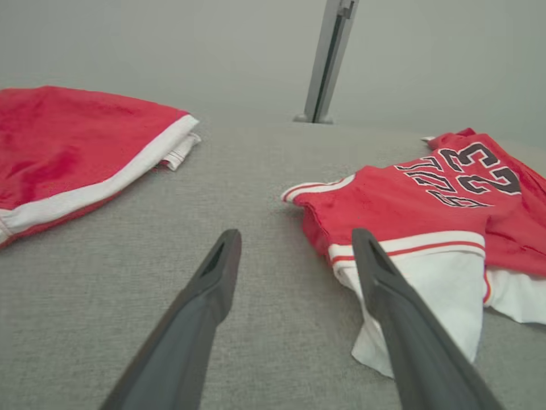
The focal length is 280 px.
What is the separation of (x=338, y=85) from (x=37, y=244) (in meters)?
0.676

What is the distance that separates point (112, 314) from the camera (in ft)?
0.576

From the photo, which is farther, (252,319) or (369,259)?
(252,319)

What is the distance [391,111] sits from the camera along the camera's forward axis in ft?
2.475

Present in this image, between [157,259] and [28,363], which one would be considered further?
[157,259]

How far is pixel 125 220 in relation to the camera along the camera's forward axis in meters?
0.230

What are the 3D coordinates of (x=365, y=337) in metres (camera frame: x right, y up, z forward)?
(0.059, -0.085, 0.168)

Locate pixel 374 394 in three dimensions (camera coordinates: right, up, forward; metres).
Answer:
(0.061, -0.116, 0.156)

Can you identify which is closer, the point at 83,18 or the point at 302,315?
the point at 302,315

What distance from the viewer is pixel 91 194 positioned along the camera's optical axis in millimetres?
229

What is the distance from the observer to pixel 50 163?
0.804ft

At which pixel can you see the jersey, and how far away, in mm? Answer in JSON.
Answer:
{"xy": [422, 210], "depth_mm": 209}

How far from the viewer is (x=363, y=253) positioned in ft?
0.283

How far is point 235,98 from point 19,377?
2.129 ft

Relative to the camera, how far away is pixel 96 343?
0.163 metres

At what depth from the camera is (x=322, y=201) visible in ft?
0.676

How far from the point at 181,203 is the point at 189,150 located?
0.255 feet

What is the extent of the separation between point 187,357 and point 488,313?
9.43 inches
